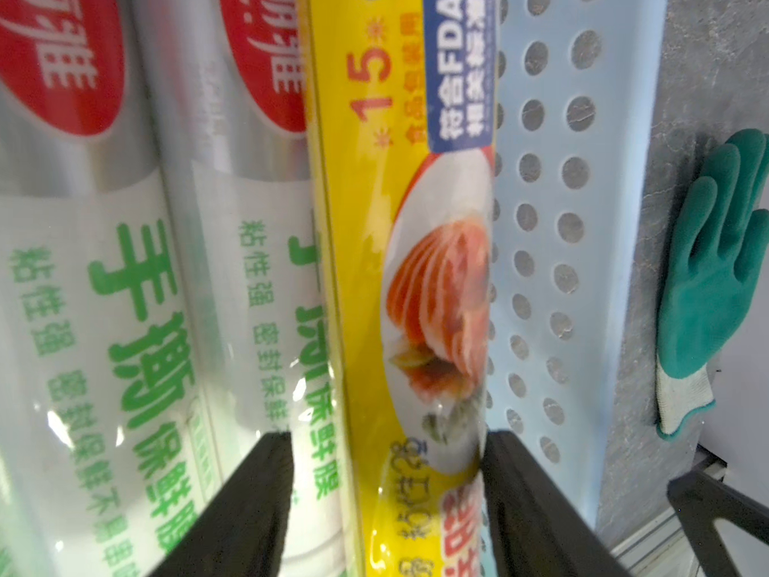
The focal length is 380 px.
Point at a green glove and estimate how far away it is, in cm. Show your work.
Location: (720, 233)
Endpoints: (659, 433), (756, 130)
Span in pixels = √((756 - 659)² + (433 - 130)²) = 318 px
True span ≈ 22.8 cm
Depth = focal length · true span / span in pixels = 380 · 22.8 / 318 = 27.2 cm
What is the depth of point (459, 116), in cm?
6.7
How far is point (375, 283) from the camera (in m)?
0.071
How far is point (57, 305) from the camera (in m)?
0.077
